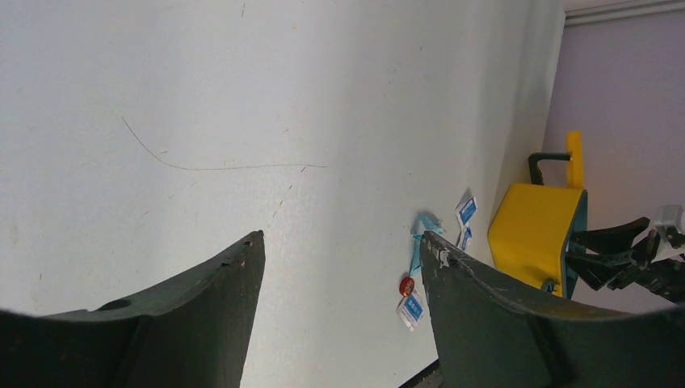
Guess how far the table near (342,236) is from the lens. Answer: 35.3 cm
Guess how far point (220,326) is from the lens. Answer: 9.5 cm
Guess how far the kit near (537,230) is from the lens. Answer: 60.3 cm
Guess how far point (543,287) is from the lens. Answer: 62.5 cm
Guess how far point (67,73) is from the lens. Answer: 17.6 cm
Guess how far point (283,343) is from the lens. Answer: 32.0 cm
